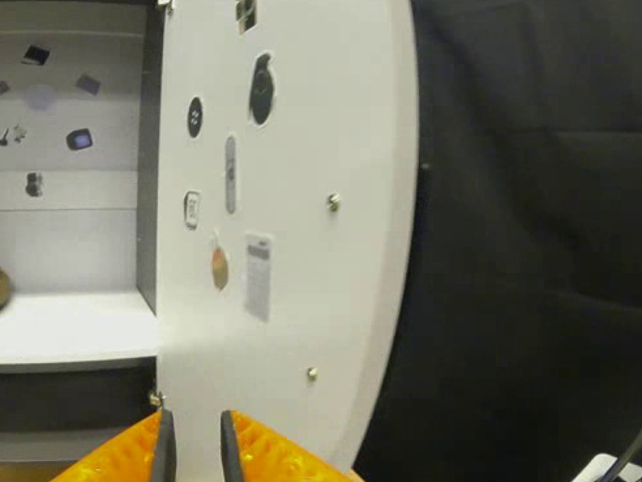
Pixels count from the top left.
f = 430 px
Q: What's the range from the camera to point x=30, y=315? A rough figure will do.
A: 21 inches.
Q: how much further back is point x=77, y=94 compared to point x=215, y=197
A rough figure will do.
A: 12 inches.
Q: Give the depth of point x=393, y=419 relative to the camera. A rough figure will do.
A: 47 inches.
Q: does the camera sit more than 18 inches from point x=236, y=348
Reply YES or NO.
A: NO.
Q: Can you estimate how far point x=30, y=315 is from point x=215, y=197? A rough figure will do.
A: 17 inches.
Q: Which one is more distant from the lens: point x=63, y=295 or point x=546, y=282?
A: Point x=546, y=282.
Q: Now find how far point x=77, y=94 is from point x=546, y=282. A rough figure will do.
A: 43 inches.
